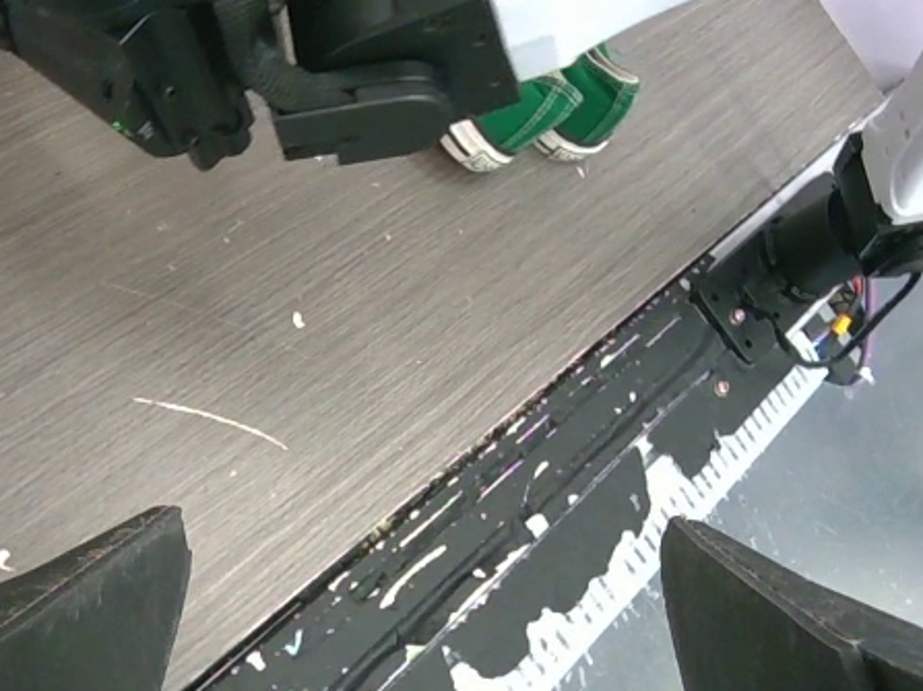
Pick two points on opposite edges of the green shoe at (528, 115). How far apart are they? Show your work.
Actual span ≈ 8.1 cm
Endpoints: (456, 158), (576, 88)
Apparent span = √((576 − 456)² + (158 − 88)²) = 139 px
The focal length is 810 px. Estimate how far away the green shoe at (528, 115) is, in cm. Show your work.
Depth = focal length × actual span ÷ apparent span = 810 × 8.1 ÷ 139 = 47.2 cm
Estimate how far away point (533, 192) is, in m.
0.529
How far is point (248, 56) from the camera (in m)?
0.222
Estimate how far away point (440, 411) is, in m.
0.466
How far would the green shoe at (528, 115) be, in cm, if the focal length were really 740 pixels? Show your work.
Depth = focal length × actual span ÷ apparent span = 740 × 8.1 ÷ 139 = 43.1 cm
